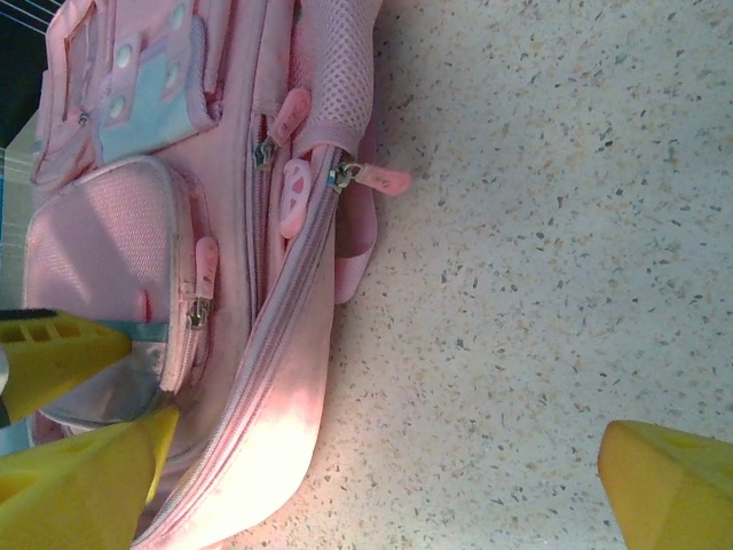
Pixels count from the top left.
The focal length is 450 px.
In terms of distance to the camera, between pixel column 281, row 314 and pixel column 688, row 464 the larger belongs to pixel column 281, row 314.
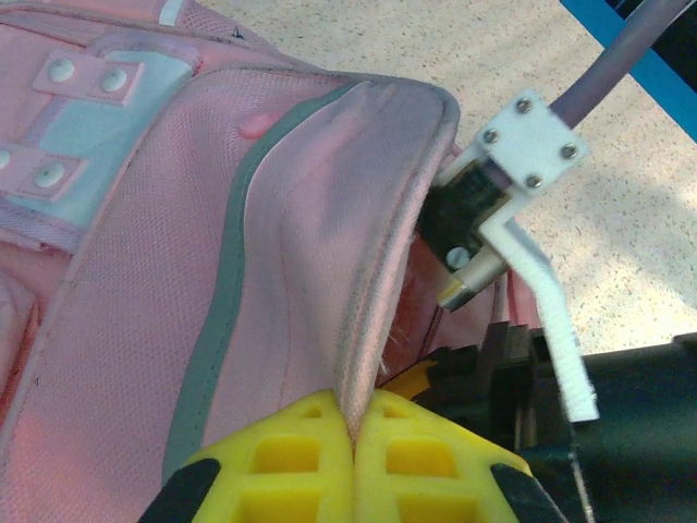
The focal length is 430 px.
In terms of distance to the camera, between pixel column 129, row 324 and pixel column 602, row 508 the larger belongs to pixel column 129, row 324.
